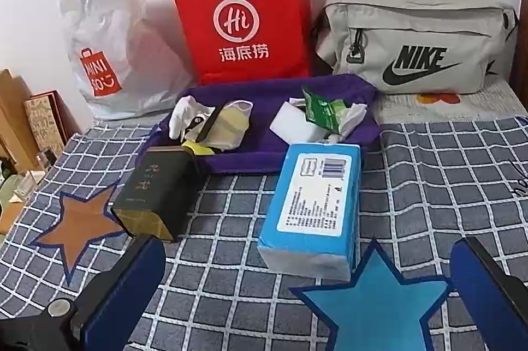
Between the Miniso plastic bag at (105,43) and the dark green tin, which is nearer the lens?
dark green tin

depth check: the green wrapper vs the blue tissue pack, which is farther
green wrapper

So how far away from us is the grey Nike pouch in this picture? Give it in mm. Just the number.
538

What depth would a depth sensor at the camera report for the red paper bag at (241,16)? Give it in mm. Just the number.
552

